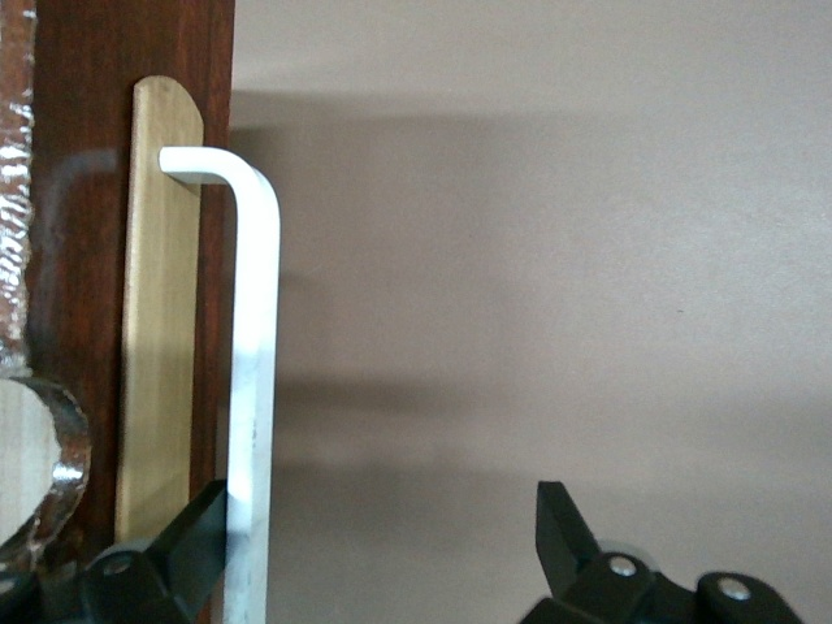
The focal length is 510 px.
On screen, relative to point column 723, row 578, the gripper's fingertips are higher.
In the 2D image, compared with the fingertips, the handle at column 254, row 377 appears higher.
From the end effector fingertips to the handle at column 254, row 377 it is 6.6 centimeters.
